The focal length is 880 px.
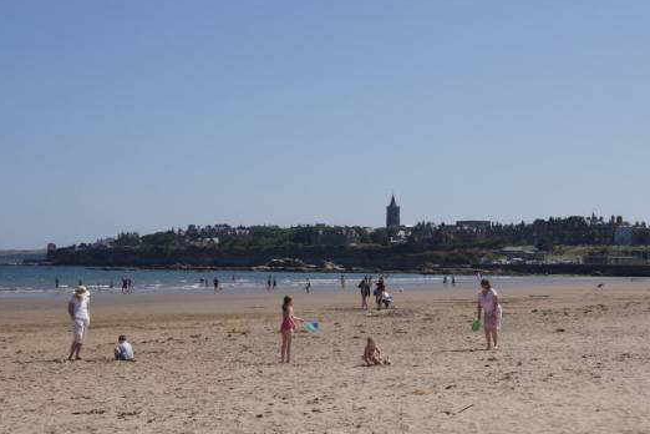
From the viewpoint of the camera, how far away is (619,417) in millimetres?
9102

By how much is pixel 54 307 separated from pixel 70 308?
27.2m

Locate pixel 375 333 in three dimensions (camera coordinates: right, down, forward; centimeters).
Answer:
(116, 267, 2018)

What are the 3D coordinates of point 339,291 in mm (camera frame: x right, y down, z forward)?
(1061, 5507, 65256)

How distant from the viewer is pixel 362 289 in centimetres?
3583

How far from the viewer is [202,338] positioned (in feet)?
65.5

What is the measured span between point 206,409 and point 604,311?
1958cm

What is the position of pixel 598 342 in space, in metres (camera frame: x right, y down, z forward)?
(5.03, 2.30, 16.24)

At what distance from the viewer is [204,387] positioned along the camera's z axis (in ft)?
39.2

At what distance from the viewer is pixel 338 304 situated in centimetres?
4181

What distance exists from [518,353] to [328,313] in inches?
689

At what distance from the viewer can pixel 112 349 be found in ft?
57.9

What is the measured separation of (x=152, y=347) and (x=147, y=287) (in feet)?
199

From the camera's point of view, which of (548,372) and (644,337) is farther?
(644,337)

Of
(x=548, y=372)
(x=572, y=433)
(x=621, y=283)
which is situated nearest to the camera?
(x=572, y=433)

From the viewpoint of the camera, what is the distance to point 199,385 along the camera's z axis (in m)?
12.1

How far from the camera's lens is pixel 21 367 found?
47.7 ft

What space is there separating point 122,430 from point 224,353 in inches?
282

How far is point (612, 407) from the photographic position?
961 cm

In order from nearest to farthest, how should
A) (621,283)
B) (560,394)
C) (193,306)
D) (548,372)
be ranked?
1. (560,394)
2. (548,372)
3. (193,306)
4. (621,283)

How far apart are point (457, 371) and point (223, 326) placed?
12917 millimetres

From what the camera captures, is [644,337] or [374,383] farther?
[644,337]
